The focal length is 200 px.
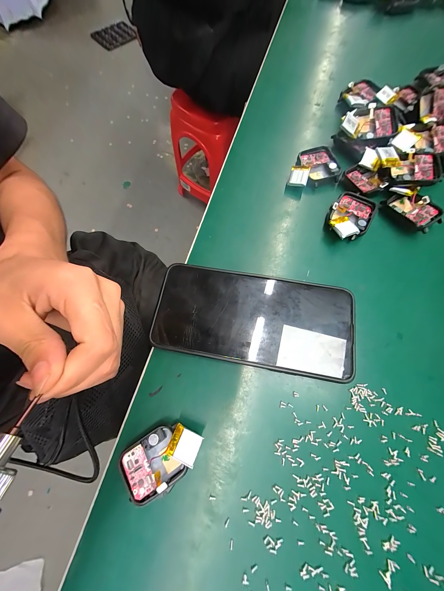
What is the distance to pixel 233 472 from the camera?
0.149m

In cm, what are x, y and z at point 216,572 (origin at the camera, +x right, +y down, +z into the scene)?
(-0.4, 18.2, 13.4)

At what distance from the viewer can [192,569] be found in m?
0.135

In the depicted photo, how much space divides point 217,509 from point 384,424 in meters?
0.136

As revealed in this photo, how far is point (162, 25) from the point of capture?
1.737 ft

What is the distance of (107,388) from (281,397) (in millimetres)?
225

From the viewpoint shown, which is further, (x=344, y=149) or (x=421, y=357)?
(x=344, y=149)

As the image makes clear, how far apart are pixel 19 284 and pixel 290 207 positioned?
0.229 metres

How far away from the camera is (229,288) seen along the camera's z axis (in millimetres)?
179

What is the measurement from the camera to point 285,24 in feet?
1.013

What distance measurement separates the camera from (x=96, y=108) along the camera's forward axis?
126.2 cm

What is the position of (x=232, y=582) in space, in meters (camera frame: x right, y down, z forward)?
(0.007, 0.186, 0.132)

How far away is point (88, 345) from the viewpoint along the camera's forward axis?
0.107 meters

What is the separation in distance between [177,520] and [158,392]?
0.278 ft

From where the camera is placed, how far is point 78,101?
50.36 inches

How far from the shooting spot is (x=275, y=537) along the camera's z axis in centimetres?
13.7

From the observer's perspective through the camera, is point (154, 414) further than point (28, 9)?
No

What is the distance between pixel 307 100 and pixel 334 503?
0.417m

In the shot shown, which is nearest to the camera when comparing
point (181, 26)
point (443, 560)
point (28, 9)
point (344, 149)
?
point (443, 560)

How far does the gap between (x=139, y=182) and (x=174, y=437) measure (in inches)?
50.45

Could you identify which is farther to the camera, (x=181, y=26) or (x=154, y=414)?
(x=181, y=26)

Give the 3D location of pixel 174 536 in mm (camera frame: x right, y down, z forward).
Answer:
(-33, 167, 141)

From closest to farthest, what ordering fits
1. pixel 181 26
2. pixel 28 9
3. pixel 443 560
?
pixel 443 560, pixel 181 26, pixel 28 9
